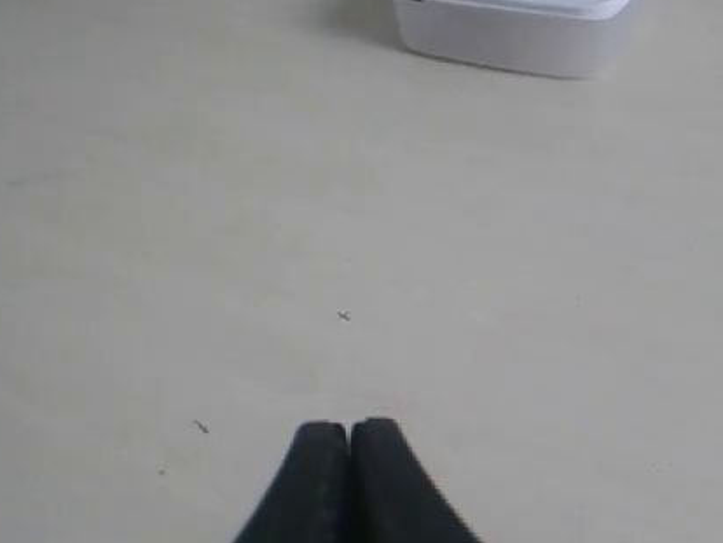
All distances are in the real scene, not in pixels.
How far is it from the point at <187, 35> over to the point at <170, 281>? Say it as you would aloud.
Thirty centimetres

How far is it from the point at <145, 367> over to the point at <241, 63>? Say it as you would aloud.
Thirty-two centimetres

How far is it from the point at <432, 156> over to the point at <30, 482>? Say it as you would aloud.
Thirty-three centimetres

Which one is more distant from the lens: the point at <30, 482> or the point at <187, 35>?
The point at <187, 35>

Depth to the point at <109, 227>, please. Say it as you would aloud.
Sixty-one centimetres

